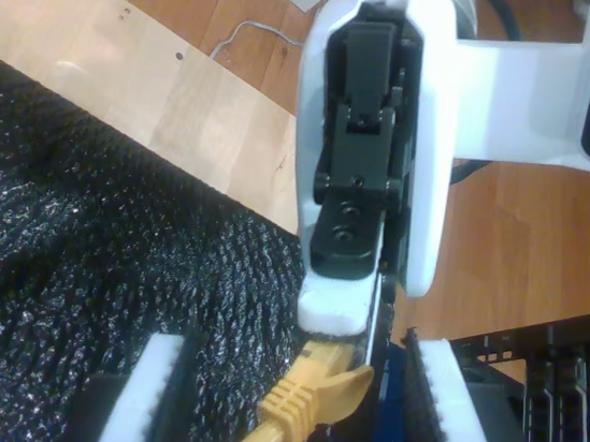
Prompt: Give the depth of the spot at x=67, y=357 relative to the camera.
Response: roughly 423 millimeters

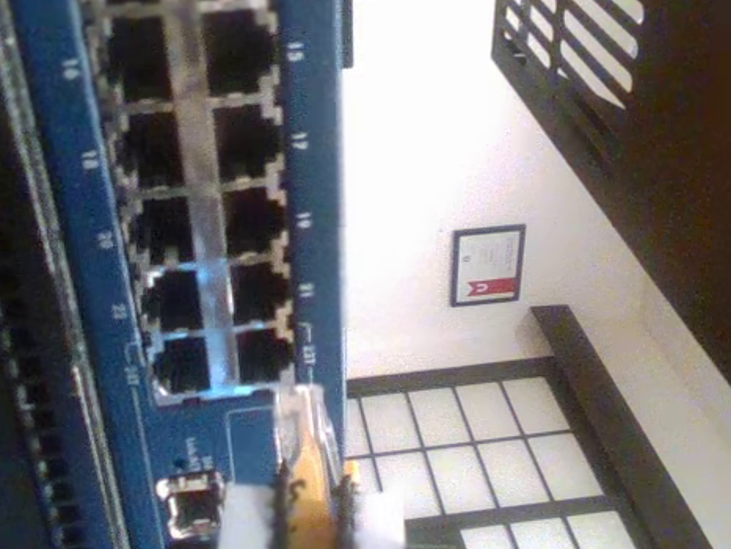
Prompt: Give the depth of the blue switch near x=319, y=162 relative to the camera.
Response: roughly 150 millimeters

